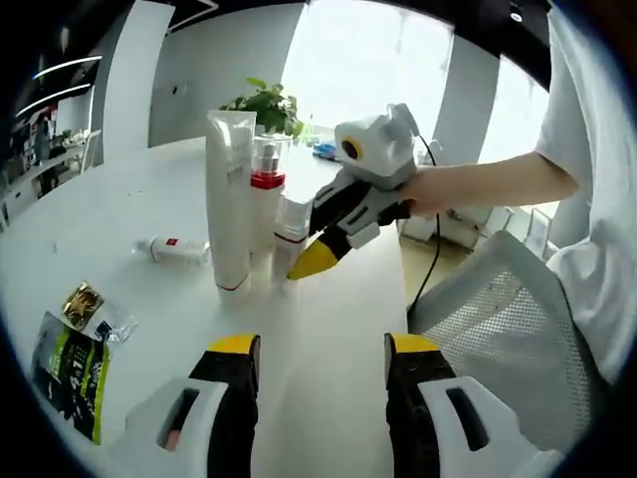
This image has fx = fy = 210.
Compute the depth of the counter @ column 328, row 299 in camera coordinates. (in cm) 24.8 centimeters
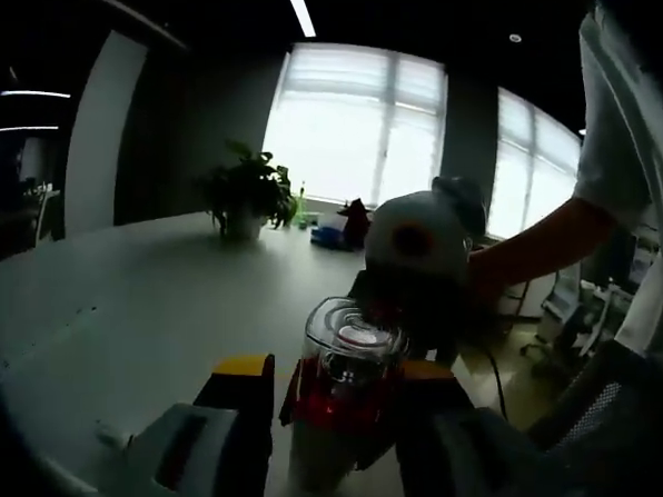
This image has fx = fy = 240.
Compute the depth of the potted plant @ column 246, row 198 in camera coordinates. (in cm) 73.1 centimeters
